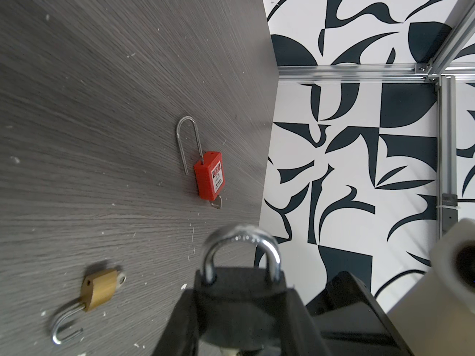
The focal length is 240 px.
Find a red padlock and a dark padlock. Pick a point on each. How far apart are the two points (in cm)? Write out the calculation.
Red padlock: pixel (210, 165), depth ~ 28.8 cm
Dark padlock: pixel (239, 298), depth ~ 8.0 cm
Offset in the image plane ~ 5.2 cm
Depth offset = 28.8 - 8.0 = 20.8 cm
Total distance = sqrt(offset in the image plane**2 + depth offset**2) = sqrt(5.2**2 + 20.8**2) = 21.4 cm
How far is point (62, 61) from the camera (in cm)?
13.6
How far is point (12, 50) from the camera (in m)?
0.12
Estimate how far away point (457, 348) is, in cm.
11.4
